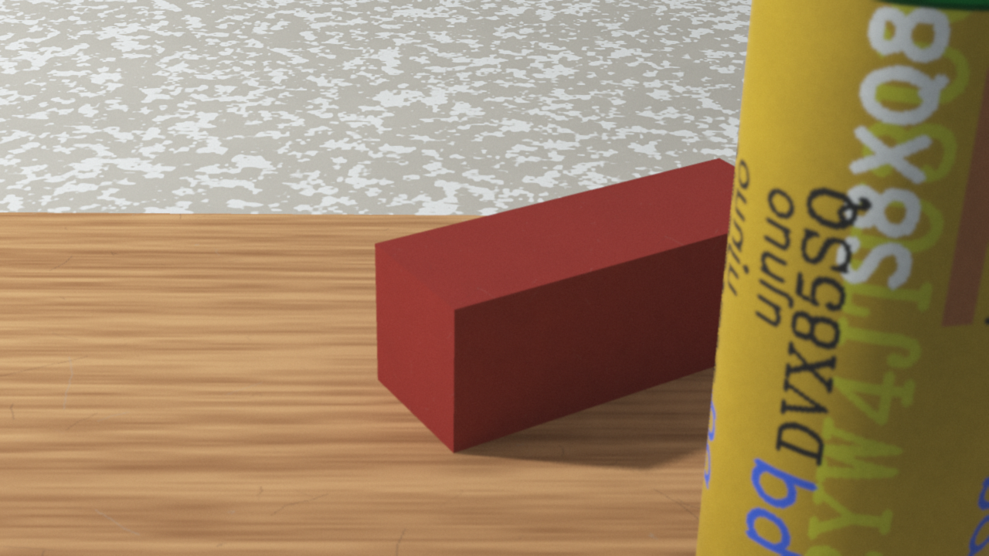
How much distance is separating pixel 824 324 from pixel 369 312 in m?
0.179

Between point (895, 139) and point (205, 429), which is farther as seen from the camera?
point (205, 429)

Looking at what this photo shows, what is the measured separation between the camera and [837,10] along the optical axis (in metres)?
0.215

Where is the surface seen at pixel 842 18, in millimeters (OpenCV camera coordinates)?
(50, -37, 215)

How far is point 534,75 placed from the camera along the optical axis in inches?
21.84

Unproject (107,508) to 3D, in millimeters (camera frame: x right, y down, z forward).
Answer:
(-81, 48, 317)

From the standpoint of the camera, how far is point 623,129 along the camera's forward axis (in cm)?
51.0

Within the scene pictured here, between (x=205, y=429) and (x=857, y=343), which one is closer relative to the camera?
(x=857, y=343)

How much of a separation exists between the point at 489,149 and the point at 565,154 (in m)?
0.025

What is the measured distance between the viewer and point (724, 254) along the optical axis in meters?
0.358

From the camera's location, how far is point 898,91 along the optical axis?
0.215 metres

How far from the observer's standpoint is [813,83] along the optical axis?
22.2 centimetres

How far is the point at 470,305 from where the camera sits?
1.057 ft

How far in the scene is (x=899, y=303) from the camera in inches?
9.04

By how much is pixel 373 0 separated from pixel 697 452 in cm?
34.4

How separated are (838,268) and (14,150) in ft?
1.081

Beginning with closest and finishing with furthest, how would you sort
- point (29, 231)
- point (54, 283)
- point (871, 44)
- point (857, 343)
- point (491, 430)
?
point (871, 44) → point (857, 343) → point (491, 430) → point (54, 283) → point (29, 231)
